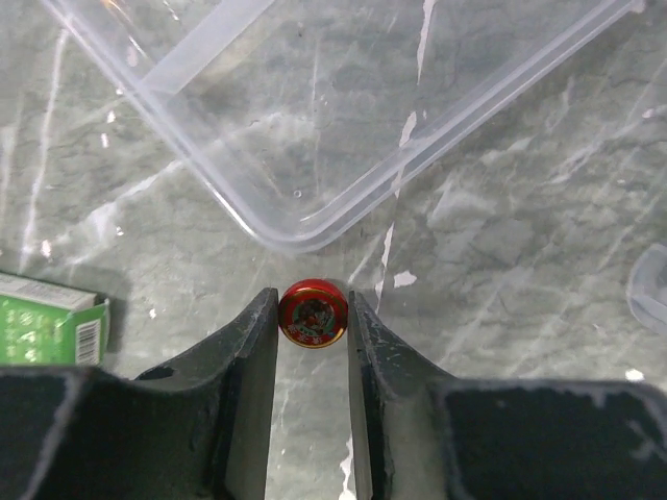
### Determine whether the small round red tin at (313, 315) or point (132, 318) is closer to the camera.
small round red tin at (313, 315)

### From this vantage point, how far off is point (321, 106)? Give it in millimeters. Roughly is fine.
145

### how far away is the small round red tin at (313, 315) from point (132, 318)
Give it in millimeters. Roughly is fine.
81

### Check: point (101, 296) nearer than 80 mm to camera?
Nope.

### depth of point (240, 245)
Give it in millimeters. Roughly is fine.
161

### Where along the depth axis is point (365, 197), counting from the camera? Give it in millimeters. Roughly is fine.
154

